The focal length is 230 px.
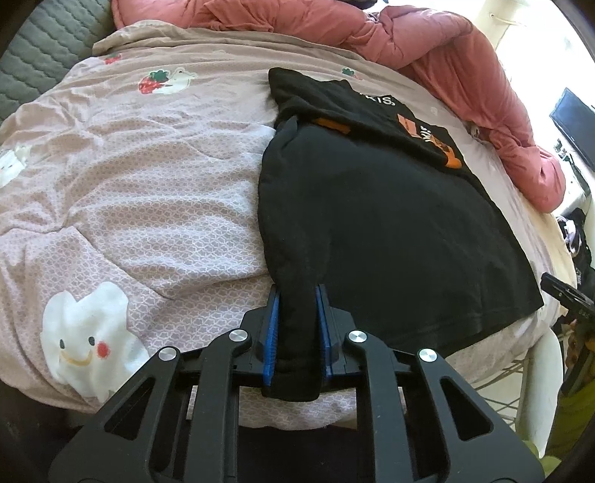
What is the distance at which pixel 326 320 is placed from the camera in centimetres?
9.0

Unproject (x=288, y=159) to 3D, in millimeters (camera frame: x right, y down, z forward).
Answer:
(-7, -65, 176)

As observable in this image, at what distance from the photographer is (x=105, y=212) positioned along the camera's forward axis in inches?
4.29

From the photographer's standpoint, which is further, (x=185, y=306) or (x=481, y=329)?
(x=481, y=329)

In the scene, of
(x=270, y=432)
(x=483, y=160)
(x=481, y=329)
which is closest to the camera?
(x=270, y=432)

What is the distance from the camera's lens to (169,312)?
0.10 metres

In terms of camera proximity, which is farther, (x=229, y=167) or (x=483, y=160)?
(x=483, y=160)

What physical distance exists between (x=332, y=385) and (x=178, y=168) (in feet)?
0.56

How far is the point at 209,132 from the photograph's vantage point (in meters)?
0.18

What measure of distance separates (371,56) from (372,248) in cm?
64.3

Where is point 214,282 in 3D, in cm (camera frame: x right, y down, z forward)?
(-4.3, 2.1, 11.2)

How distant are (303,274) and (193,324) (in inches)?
2.46

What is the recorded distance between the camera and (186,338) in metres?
0.09

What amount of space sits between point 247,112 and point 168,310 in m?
0.25

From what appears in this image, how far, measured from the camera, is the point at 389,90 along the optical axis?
0.48 metres

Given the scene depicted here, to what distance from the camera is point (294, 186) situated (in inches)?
6.33

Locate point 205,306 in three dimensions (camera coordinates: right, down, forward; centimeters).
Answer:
(-4.6, 3.3, 10.5)

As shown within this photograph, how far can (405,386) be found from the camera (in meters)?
0.06

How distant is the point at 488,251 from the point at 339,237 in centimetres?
21.4

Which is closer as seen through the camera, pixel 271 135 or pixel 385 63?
pixel 271 135

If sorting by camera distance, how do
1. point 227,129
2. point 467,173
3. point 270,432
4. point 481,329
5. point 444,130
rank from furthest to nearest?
1. point 444,130
2. point 467,173
3. point 227,129
4. point 481,329
5. point 270,432

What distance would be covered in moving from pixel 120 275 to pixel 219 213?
72mm

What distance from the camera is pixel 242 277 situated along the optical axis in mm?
120
